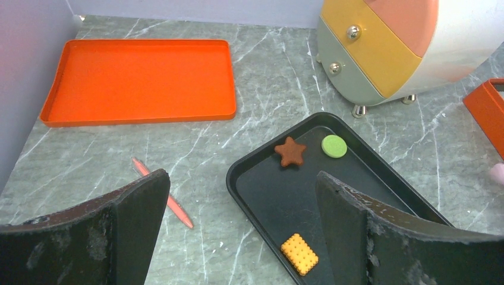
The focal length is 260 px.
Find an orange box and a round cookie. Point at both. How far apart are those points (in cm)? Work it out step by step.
Orange box: at (484, 102), depth ≈ 50.2 cm
Round cookie: at (334, 148), depth ≈ 44.3 cm
Gap across the image ≈ 32.9 cm
Depth gap = 50.2 − 44.3 = 5.9 cm
Total distance = √(gap across the image² + depth gap²) = √(32.9² + 5.9²) = 33.4 cm
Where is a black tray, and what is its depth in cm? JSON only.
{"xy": [271, 189], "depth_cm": 40.3}
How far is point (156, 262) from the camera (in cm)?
33.5
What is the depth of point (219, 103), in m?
0.48
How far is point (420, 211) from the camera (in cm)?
39.9
